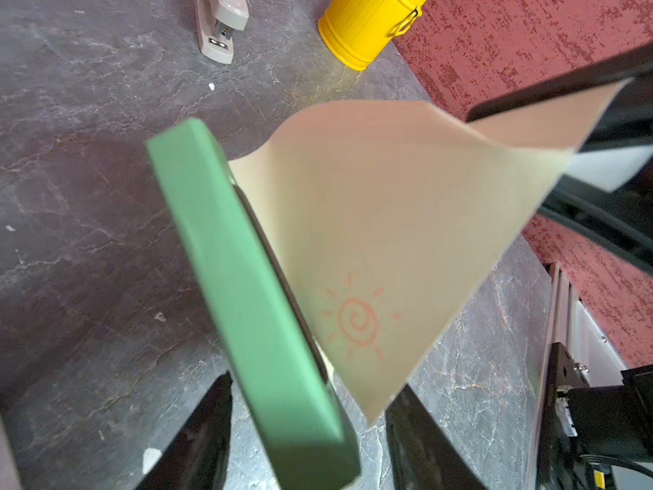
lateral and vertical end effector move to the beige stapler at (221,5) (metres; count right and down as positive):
-0.070, -0.114
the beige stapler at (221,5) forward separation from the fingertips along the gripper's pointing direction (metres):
0.232
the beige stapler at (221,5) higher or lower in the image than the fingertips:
higher
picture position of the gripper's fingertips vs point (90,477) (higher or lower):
higher
